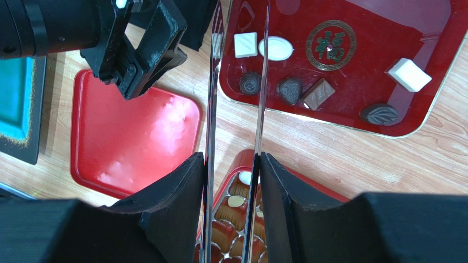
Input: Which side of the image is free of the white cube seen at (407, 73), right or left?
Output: left
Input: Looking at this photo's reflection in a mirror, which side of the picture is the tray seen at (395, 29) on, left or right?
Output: left
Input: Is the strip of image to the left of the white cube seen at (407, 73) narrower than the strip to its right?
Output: no
